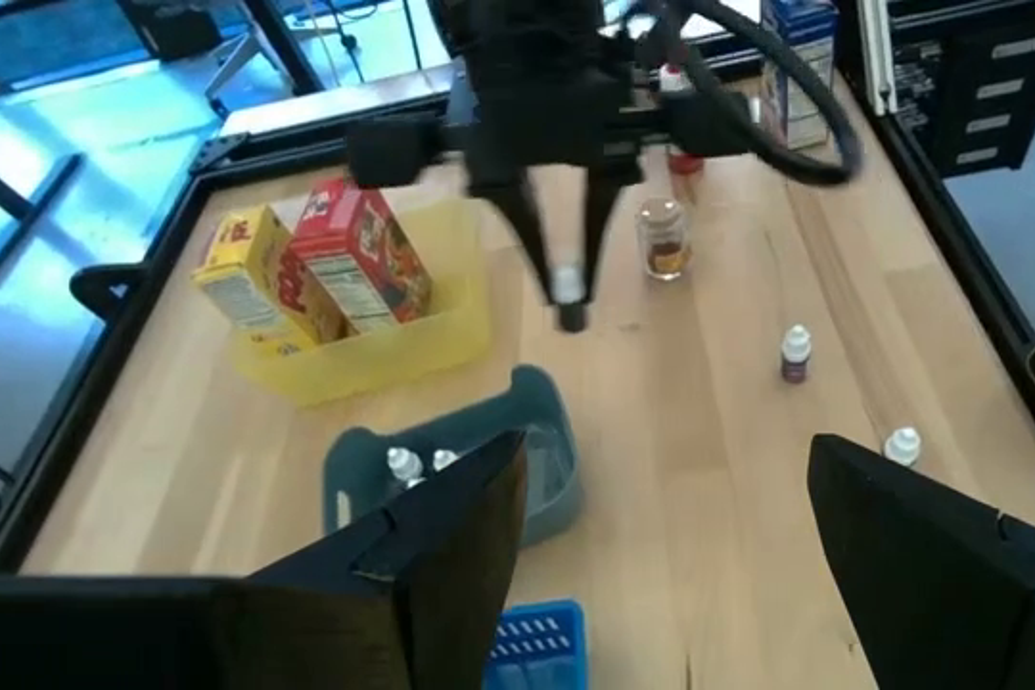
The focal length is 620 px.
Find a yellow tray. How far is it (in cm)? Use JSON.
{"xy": [376, 361], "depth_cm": 46.1}
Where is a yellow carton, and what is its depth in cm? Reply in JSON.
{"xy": [255, 280], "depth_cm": 42.6}
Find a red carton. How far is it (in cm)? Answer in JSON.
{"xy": [355, 250], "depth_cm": 42.8}
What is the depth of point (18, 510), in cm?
46.4
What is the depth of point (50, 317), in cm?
209.1
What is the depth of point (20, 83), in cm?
326.8
